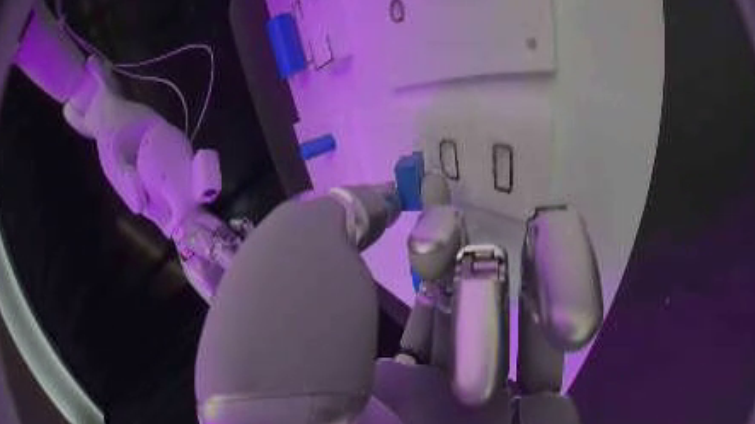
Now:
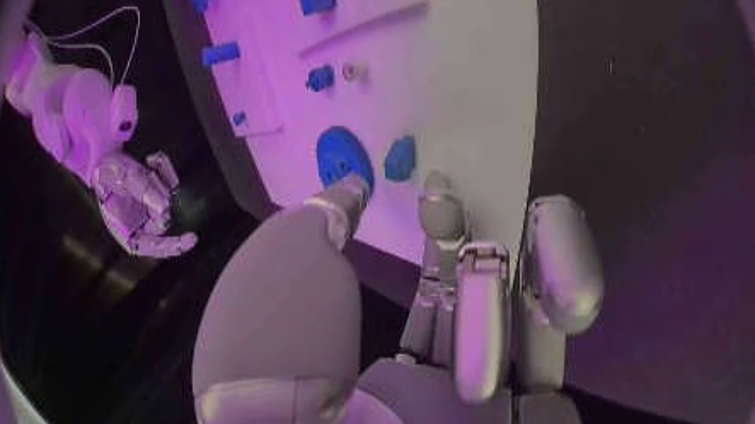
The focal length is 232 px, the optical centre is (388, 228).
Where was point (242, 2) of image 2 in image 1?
[340, 100]
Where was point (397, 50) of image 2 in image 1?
[509, 235]
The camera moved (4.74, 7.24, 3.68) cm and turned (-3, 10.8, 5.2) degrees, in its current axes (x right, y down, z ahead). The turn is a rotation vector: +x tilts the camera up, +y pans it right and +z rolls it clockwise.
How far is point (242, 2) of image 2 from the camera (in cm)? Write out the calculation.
In image 1: (340, 100)
Lens distortion: too large to triangulate
Depth ≈ 16.0 cm
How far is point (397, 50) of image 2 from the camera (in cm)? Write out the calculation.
In image 1: (509, 235)
Lens distortion: too large to triangulate
Depth ≈ 11.9 cm
